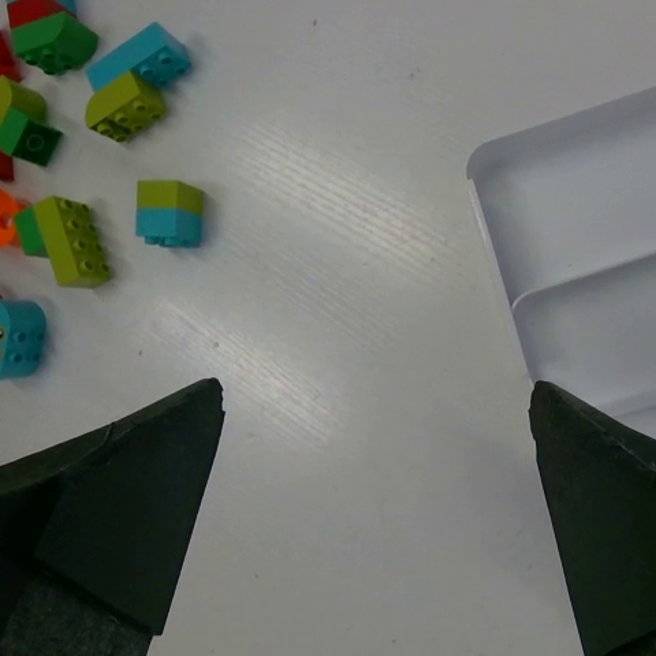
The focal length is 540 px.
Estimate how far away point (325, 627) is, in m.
0.371
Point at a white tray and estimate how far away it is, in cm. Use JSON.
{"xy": [636, 224], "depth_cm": 32.5}
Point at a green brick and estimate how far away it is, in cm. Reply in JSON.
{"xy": [56, 44], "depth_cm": 38.3}
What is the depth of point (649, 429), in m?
0.323
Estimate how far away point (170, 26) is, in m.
0.393
